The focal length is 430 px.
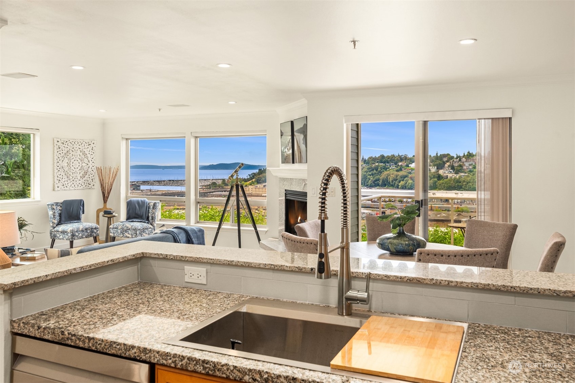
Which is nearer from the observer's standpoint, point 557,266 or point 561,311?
point 561,311

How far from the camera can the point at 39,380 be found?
137 cm

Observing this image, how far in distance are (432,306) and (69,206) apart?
7021 millimetres

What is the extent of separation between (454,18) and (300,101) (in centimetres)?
315

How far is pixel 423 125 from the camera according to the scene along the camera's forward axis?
15.7ft

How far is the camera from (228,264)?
1.73m

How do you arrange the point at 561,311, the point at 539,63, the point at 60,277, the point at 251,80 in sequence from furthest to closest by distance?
the point at 251,80 > the point at 539,63 > the point at 60,277 > the point at 561,311

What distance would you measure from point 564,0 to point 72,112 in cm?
678

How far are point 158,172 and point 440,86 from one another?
208 inches

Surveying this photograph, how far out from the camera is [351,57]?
3.45 metres

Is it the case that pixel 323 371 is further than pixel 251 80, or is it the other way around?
pixel 251 80

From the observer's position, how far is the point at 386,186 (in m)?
5.11

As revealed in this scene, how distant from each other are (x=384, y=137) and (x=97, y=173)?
5553mm

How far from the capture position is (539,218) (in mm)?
4371

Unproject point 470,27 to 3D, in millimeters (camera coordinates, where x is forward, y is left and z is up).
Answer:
(2748, -1182, 1059)

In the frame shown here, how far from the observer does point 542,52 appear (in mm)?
3330

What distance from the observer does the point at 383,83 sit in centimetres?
447

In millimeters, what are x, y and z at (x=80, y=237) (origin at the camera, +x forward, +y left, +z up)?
(6801, 3314, -736)

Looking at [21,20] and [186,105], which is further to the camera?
[186,105]

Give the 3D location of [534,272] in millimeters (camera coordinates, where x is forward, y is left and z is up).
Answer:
(1556, -904, -296)

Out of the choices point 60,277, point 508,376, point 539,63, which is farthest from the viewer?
point 539,63

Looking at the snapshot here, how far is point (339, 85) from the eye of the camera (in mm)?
4590

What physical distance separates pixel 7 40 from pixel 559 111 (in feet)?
16.0
